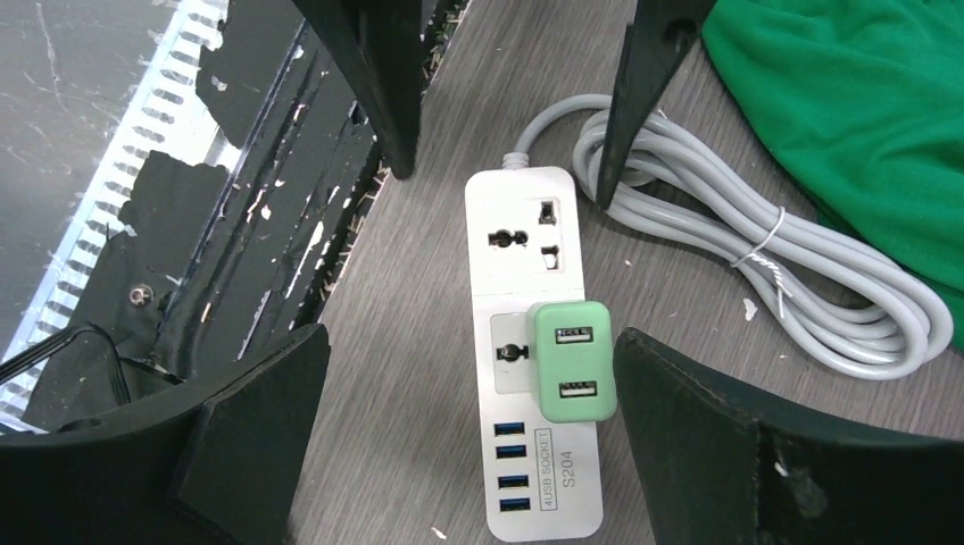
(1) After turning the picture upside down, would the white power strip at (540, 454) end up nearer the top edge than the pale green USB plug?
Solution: Yes.
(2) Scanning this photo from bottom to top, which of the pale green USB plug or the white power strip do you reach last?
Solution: The pale green USB plug.
